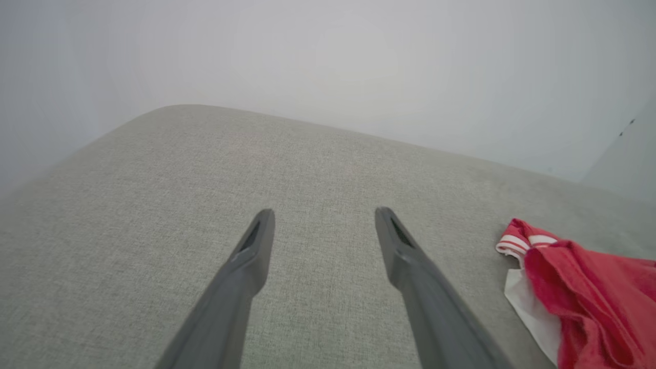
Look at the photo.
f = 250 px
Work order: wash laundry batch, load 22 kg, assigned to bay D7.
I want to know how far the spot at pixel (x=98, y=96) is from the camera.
0.618 m
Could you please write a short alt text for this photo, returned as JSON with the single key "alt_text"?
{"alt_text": "Two grey gripper fingers over a grey surface, with a crumpled red cloth item at the right"}
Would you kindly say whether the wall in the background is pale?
Yes, it is.
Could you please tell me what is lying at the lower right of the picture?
It is a crumpled red cloth item with white stripes on one part.
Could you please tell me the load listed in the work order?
22 kg
